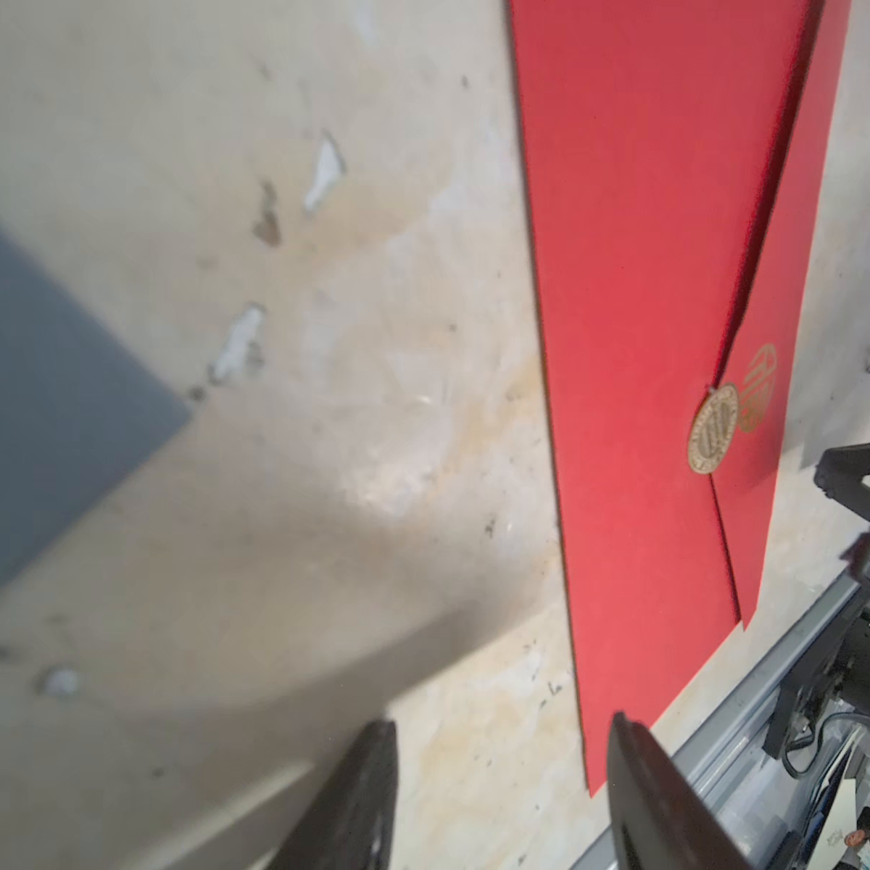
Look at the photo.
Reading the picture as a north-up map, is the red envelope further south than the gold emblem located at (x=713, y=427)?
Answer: No
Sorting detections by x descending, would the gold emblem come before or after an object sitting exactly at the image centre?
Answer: Before
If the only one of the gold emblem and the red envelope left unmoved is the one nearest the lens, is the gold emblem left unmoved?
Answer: No
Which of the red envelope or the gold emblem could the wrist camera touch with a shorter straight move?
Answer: The red envelope
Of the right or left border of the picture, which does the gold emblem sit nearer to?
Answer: Right
